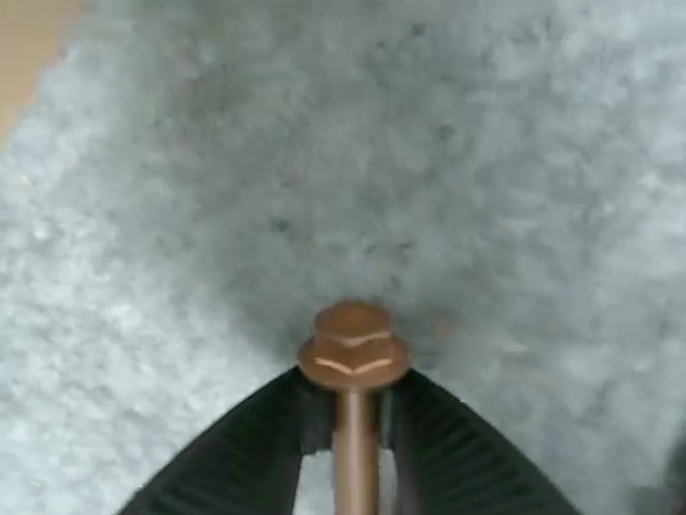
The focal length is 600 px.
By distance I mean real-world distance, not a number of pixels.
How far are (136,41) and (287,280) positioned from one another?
0.166ft

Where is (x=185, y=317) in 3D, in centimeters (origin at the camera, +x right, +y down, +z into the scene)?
(-3.2, 1.2, 12.4)

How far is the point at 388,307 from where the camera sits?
4.73 inches

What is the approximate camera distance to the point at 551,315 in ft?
0.388

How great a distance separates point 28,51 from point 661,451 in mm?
147

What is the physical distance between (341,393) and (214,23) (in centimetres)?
7.0

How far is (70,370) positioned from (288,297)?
0.163 ft

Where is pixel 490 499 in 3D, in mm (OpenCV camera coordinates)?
(21, 35, 85)

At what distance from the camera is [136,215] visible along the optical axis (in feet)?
0.387

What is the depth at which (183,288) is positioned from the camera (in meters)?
0.122

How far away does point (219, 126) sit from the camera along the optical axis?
11.2 cm

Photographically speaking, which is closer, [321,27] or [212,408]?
[321,27]

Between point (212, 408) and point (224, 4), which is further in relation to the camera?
point (212, 408)

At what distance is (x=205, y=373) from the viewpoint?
5.02 inches

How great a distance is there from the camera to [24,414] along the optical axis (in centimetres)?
13.3

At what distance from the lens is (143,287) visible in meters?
0.122
